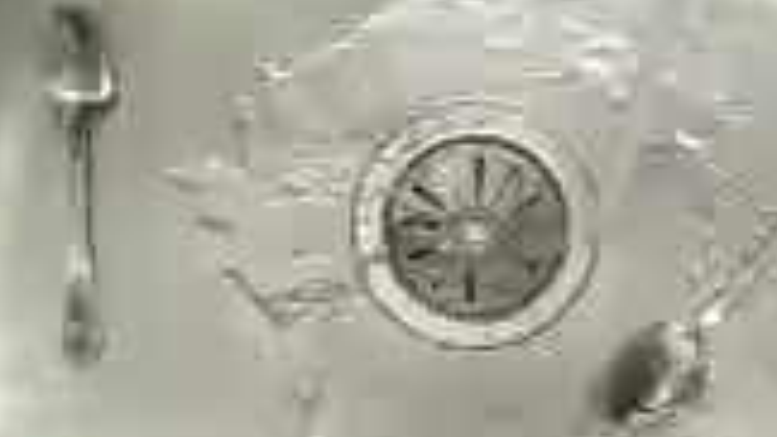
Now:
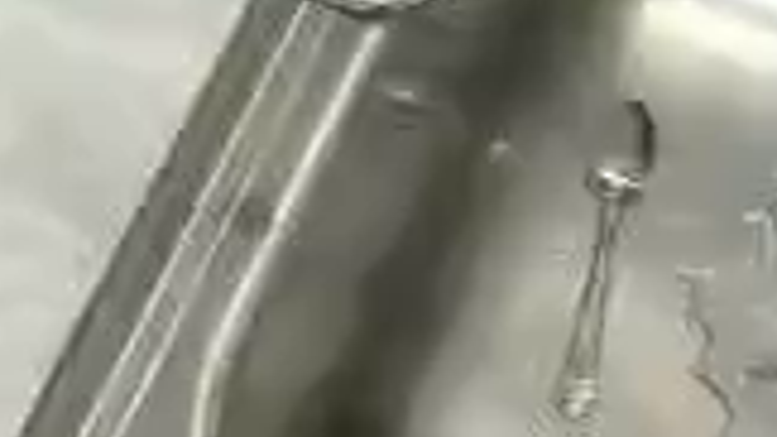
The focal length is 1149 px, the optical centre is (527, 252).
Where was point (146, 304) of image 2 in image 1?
out of view
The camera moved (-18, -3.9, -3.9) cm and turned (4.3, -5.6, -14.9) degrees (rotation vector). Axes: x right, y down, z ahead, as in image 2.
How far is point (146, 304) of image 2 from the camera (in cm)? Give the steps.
Same point in image 1: out of view, so can't triangulate
Depth by eye ~ 36.0 cm
